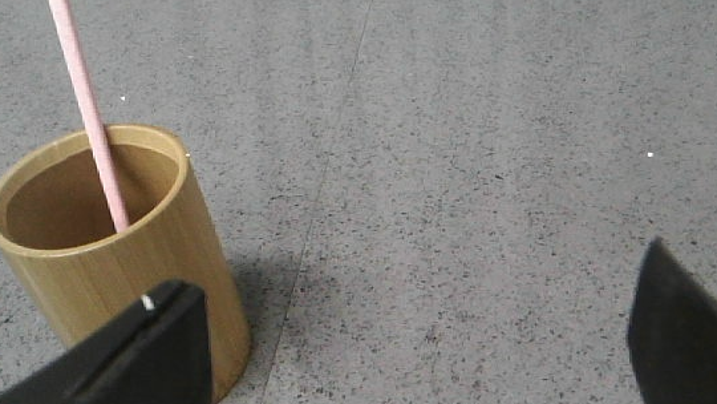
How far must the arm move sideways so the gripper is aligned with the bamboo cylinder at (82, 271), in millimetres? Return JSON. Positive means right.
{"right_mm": -126}
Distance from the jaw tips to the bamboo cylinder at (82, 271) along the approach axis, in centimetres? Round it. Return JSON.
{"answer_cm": 12}
